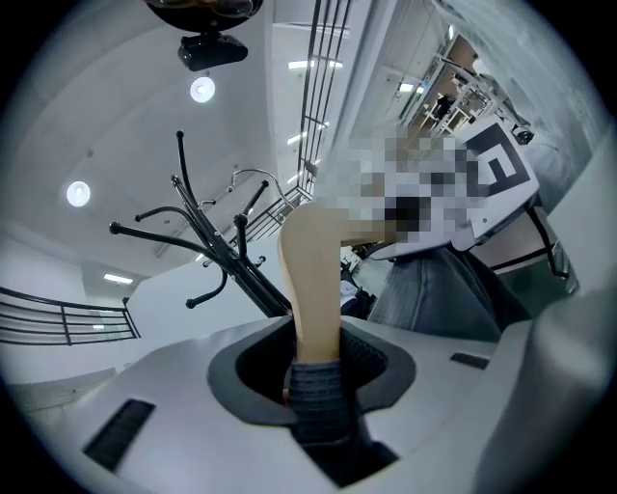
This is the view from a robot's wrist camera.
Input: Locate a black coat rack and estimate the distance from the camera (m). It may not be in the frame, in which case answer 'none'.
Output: <208, 241>, 0.31 m
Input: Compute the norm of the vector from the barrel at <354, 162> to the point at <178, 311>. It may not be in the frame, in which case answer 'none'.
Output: none
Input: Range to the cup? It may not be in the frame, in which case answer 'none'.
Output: none
